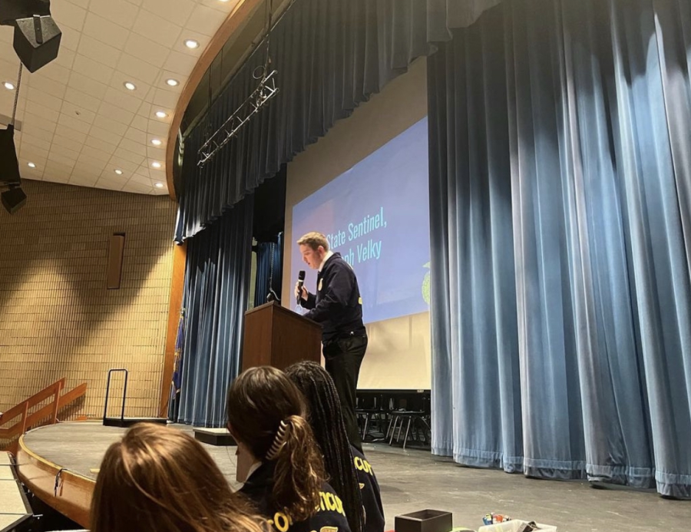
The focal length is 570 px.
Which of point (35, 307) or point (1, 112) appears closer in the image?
point (1, 112)

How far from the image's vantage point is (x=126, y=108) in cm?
684

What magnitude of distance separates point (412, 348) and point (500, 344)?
4.38ft

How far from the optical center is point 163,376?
923 centimetres

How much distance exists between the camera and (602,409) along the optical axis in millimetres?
2842

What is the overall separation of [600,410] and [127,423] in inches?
218

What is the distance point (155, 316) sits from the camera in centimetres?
945

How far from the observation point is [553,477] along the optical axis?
3076mm

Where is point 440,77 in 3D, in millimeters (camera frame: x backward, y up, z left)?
(-4605, 1530, -768)

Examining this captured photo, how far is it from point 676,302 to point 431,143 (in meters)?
2.42

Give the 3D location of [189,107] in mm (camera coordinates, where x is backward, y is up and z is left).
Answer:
(-8344, 2332, 2293)

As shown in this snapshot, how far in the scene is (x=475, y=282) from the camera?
3.89 m

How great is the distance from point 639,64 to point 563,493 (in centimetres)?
221

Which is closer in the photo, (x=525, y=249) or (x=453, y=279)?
(x=525, y=249)

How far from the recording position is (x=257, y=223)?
8.85 m

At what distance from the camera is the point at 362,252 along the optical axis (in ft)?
18.0

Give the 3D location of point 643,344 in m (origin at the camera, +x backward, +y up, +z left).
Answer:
(-2.66, -0.37, -1.40)

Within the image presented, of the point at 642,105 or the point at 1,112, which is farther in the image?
the point at 1,112

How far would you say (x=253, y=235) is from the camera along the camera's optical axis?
29.8 feet

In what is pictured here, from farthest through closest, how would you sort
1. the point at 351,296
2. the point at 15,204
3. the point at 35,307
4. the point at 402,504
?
the point at 35,307, the point at 15,204, the point at 351,296, the point at 402,504

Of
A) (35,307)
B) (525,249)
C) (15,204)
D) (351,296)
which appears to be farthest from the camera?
(35,307)

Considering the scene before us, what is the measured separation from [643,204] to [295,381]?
2.34 m

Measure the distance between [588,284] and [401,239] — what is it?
7.02 feet
